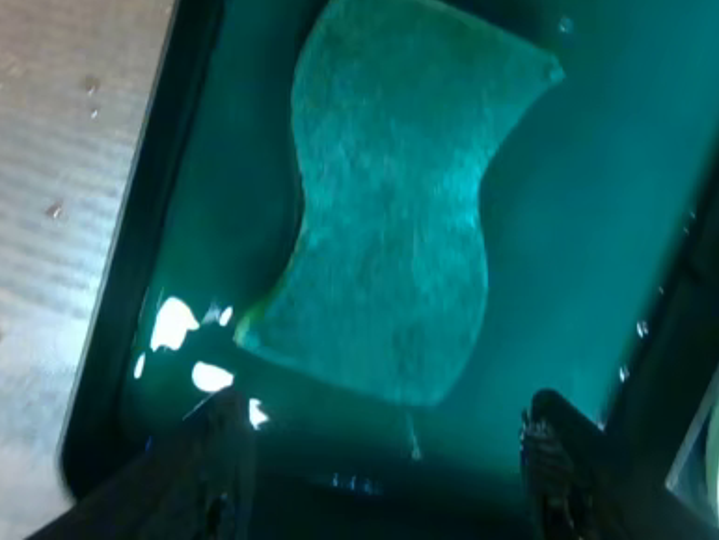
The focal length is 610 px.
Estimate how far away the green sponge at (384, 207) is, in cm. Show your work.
Physical size ~ 11.3 cm
Edges: (328, 382), (449, 8)
Size in the image = sqrt((449 - 328)**2 + (382 - 8)**2) = 393 px
Depth = focal length * physical size / size in the image = 610 * 11.3 / 393 = 17.5 cm
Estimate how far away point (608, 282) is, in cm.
21.9
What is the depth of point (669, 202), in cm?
21.6
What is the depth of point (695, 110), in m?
0.210
